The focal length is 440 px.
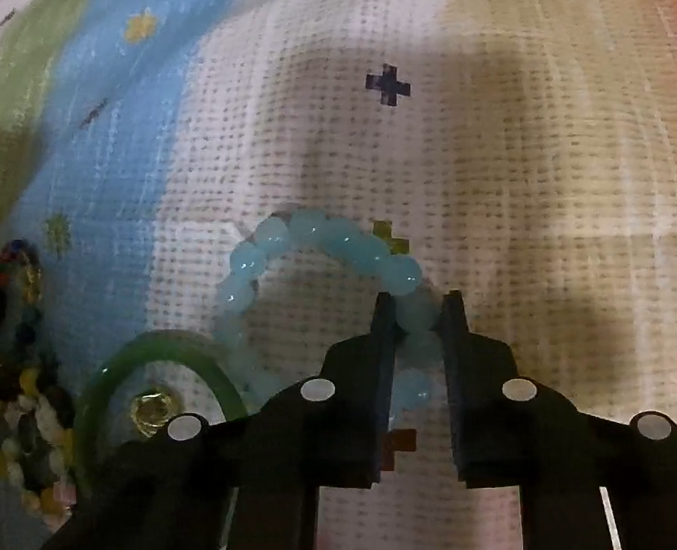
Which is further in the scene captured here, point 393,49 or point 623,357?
point 393,49

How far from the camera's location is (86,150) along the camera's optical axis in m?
0.17

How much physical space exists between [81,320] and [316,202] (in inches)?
4.12

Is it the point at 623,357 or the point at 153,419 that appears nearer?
the point at 623,357

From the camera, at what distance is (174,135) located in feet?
0.50

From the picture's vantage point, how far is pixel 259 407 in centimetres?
12.5

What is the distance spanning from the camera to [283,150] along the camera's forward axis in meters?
0.14

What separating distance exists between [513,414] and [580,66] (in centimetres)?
12.8

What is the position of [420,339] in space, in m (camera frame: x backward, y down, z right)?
(-0.118, 0.018, 0.022)

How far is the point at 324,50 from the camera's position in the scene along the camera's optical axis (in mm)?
145

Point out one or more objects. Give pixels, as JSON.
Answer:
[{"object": "pale blue bead bracelet", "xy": [314, 238]}, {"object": "bangle", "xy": [158, 358]}]

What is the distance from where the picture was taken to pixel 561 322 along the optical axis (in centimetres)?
11.1

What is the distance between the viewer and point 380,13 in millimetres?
145

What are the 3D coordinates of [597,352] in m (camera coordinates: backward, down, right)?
(-0.107, 0.025, 0.072)

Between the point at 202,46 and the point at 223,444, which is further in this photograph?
the point at 202,46

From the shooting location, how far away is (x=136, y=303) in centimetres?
14.3

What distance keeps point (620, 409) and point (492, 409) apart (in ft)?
0.19

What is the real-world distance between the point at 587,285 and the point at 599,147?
0.05 metres
